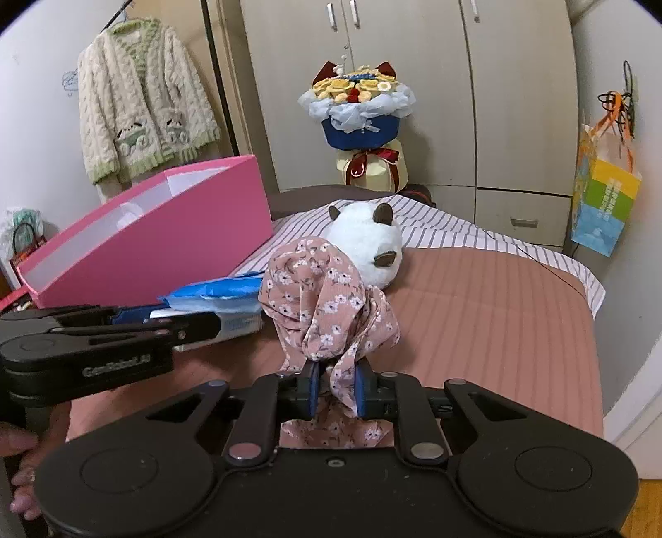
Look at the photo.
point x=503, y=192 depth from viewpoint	85.6 centimeters.
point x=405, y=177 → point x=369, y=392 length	82.6 centimeters.
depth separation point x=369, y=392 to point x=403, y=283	18.2 centimeters.
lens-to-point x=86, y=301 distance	18.3 centimeters.
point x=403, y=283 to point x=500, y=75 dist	82.9 centimeters.
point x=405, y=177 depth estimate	81.5 centimeters.
